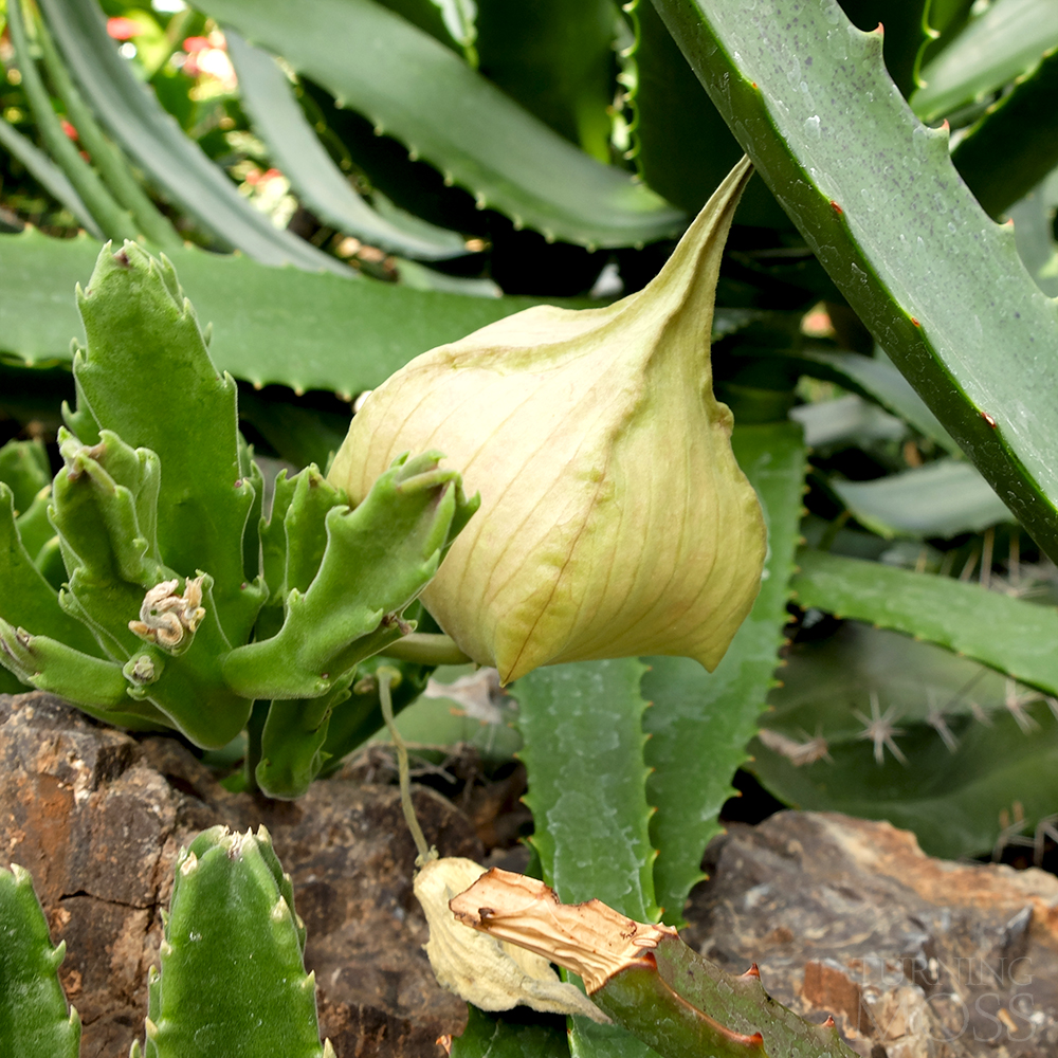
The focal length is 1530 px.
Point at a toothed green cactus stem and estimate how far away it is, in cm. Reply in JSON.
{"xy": [172, 421], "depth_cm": 32.2}
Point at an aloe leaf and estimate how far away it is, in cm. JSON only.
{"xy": [727, 694], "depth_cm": 43.1}
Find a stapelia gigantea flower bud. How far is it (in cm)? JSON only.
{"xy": [584, 473], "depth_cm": 29.7}
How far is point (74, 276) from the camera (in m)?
0.46
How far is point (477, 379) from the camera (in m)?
0.31
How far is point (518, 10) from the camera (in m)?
0.50
